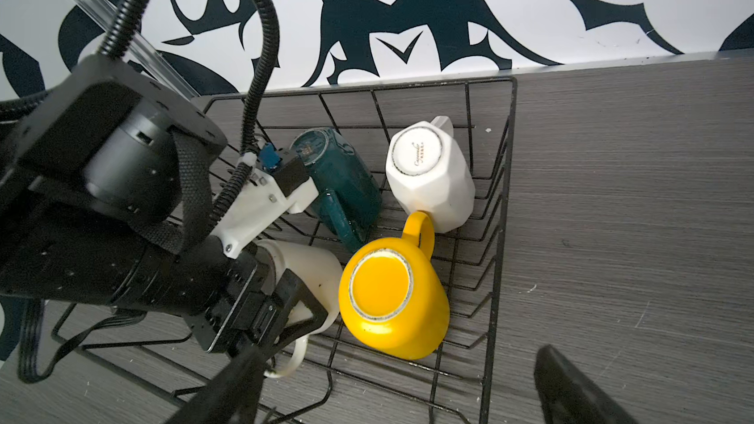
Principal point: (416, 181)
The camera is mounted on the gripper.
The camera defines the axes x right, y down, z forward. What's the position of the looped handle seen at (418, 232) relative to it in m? [0.015, 0.036, 0.264]
